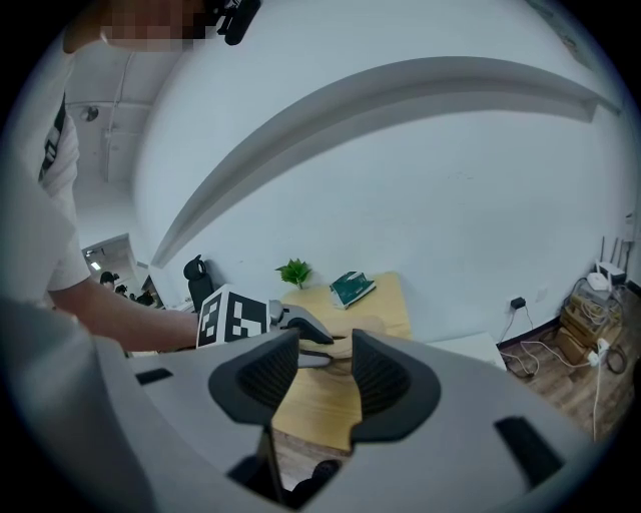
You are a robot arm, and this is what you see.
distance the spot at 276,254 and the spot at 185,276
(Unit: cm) 103.3 cm
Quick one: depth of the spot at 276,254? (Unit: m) 0.836 m
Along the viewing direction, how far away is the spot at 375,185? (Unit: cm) 55.3 cm
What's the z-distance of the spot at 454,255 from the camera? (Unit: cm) 52.4 cm
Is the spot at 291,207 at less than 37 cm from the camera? nope
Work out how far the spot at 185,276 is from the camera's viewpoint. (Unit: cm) 109.2 cm
